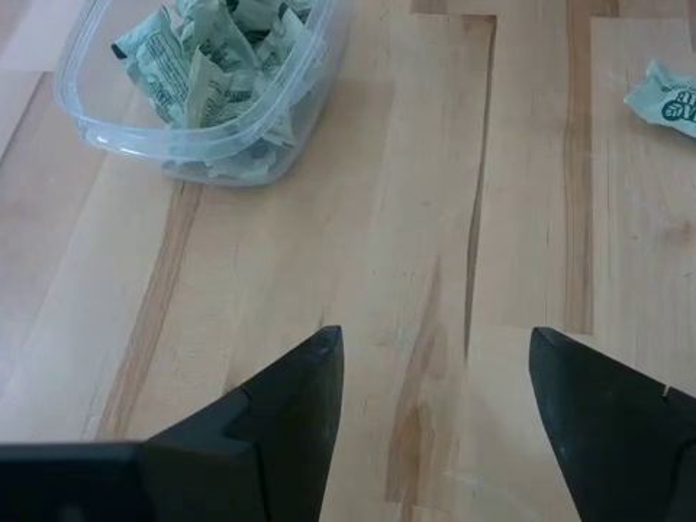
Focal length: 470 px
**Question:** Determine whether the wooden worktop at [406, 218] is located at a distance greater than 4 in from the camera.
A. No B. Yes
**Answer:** B.

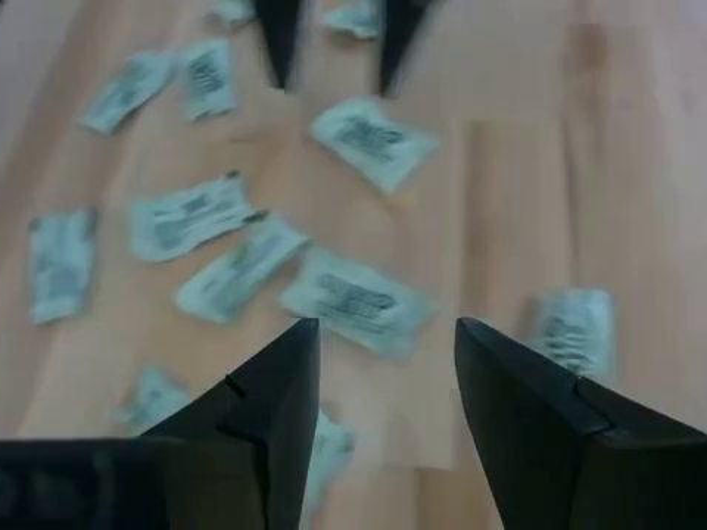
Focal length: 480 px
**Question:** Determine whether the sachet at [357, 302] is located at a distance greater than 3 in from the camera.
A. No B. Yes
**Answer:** B.

